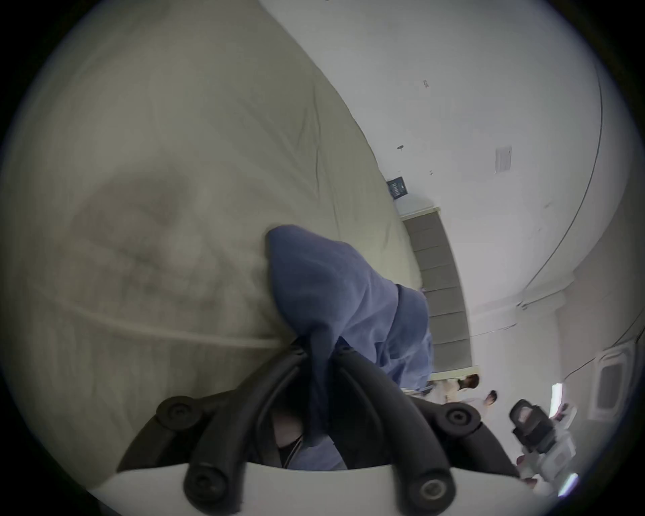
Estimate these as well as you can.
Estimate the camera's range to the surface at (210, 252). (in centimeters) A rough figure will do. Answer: Around 8 centimeters.
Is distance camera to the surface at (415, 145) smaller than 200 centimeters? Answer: Yes.
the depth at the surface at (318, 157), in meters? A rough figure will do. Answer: Around 0.21 meters.
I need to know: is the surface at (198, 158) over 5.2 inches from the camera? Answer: No.
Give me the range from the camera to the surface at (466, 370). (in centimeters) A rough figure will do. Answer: Around 73 centimeters.
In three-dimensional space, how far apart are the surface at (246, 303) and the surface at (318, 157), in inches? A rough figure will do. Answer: Around 8 inches.
